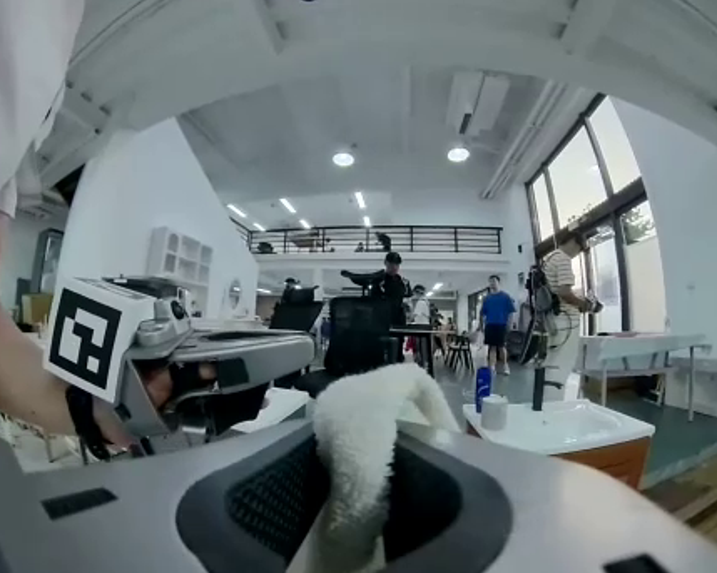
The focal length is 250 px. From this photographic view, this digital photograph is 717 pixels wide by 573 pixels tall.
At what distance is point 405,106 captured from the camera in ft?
18.464

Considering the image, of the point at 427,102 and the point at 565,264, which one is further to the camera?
the point at 427,102

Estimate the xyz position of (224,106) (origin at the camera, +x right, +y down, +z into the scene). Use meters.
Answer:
(-3.583, -4.932, 5.486)

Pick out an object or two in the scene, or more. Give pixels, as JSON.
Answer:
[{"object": "cloth", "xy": [353, 496]}]

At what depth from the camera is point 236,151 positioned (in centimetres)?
730.4

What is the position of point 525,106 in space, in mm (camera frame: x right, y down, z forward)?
(3964, -4226, 4605)

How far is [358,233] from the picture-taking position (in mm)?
8395

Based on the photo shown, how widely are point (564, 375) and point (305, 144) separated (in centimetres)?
817.3

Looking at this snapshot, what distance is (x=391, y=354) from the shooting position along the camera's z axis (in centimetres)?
171.1

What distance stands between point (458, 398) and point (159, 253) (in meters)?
4.660

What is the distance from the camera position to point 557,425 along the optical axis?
771 mm

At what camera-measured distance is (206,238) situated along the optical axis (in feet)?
14.093

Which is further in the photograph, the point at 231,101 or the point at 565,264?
the point at 231,101

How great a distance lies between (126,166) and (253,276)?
3996mm

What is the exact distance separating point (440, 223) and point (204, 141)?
814.6 cm

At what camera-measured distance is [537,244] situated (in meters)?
5.917

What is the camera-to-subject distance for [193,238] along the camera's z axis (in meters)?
3.955

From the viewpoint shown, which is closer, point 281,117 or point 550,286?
point 550,286
